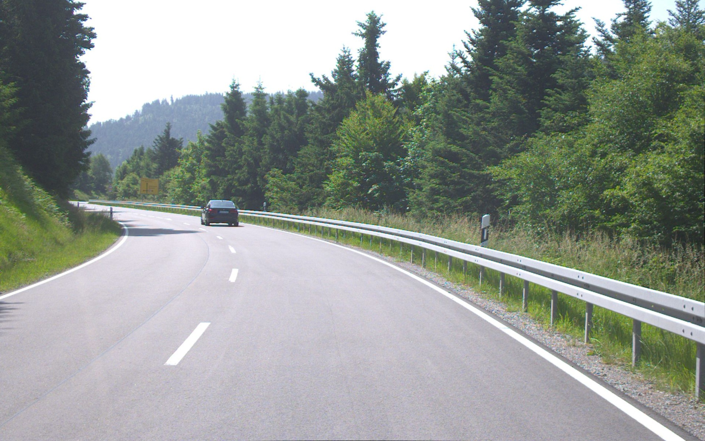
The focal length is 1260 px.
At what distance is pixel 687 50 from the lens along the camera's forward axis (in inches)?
1583

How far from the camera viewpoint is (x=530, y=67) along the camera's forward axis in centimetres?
4923

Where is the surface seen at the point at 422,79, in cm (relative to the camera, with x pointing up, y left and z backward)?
(812, -432, -7560)

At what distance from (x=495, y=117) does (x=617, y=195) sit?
24932mm

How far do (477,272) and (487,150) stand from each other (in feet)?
119

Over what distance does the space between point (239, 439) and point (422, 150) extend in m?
59.8

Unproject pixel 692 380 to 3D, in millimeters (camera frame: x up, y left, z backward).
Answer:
(-1365, -2853, -10495)

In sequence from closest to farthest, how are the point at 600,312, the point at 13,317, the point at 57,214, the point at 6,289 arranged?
the point at 600,312
the point at 13,317
the point at 6,289
the point at 57,214

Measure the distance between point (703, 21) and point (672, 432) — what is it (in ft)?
123

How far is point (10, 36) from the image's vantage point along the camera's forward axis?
61791 millimetres

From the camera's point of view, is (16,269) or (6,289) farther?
(16,269)

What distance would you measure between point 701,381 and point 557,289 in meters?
5.43

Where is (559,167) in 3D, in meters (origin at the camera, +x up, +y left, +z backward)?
(1.44, -6.20, -37.23)

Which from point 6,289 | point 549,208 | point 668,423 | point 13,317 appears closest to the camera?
point 668,423

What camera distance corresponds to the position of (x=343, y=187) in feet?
238

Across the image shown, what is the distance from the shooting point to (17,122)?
56.9 meters

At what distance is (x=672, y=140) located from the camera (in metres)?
34.1

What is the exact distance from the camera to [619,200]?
34.9m

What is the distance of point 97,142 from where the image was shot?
76.8 meters

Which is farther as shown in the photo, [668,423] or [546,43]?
[546,43]

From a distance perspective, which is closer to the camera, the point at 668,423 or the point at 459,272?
the point at 668,423

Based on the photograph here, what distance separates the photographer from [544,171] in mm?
35477

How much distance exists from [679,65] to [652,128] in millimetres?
1895
